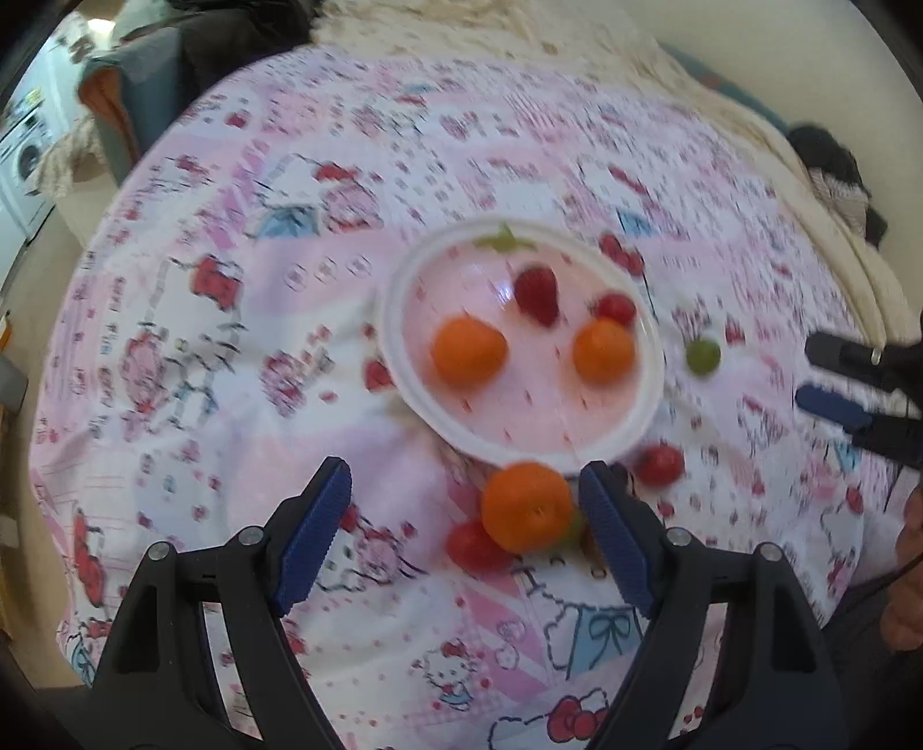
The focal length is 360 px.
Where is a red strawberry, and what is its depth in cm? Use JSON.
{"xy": [536, 285], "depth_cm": 23.7}
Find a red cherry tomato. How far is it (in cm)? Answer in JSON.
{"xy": [472, 550], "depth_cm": 15.4}
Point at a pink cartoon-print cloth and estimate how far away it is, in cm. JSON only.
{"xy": [213, 357], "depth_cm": 18.4}
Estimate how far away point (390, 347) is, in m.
0.195
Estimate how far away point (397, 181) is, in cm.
28.1
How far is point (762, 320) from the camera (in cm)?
27.8
